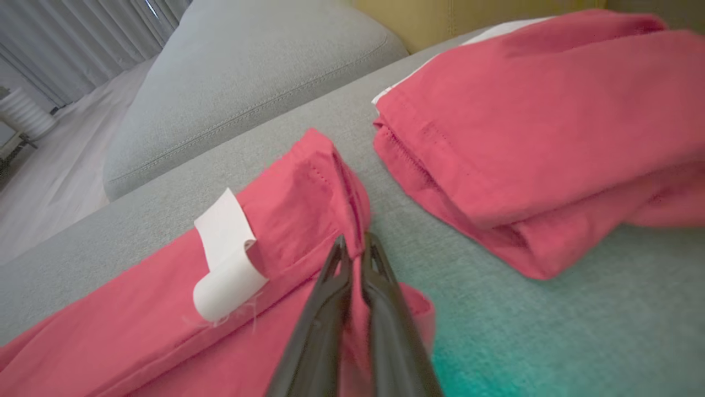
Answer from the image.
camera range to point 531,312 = 10.1 cm
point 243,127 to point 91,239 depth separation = 17.1 cm
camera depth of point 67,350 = 12.3 cm
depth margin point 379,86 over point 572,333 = 16.1 cm
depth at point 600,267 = 10.3 cm
